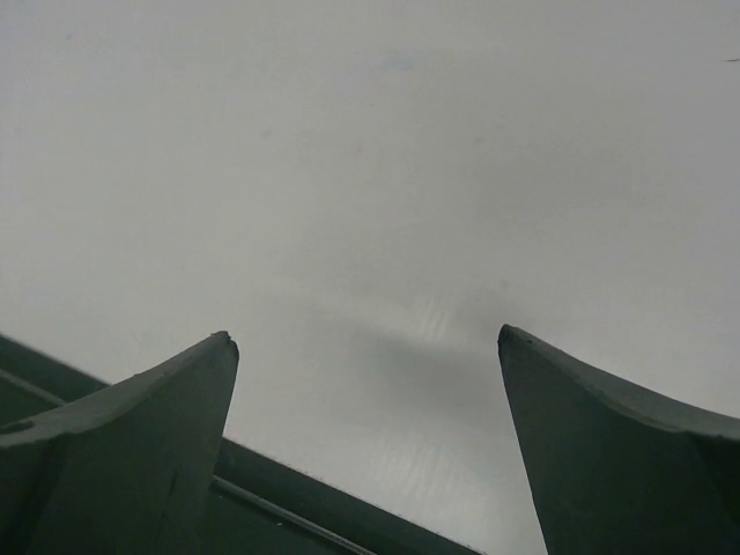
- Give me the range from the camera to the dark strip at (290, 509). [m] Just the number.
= 0.312
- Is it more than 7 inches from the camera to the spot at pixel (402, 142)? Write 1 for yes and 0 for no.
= 1
